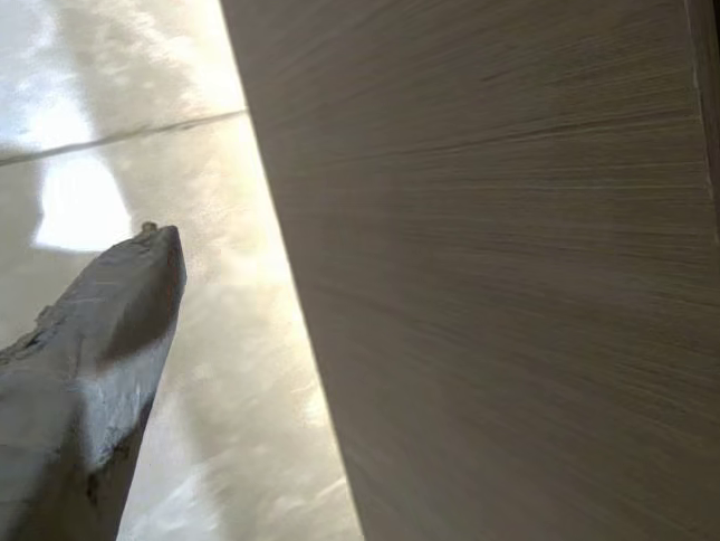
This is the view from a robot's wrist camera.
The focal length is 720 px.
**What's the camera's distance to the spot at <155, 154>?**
The spot at <155, 154> has a depth from the camera of 497mm.

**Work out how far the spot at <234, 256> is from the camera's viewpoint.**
The distance between the lens and the spot at <234, 256> is 522mm.

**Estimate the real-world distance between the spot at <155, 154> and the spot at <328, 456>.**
The Euclidean distance from the spot at <155, 154> to the spot at <328, 456> measures 258mm.

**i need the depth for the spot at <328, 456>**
The camera depth at the spot at <328, 456> is 563mm.

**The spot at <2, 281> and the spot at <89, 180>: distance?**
Measured in 3D, the distance from the spot at <2, 281> to the spot at <89, 180> is 84mm.

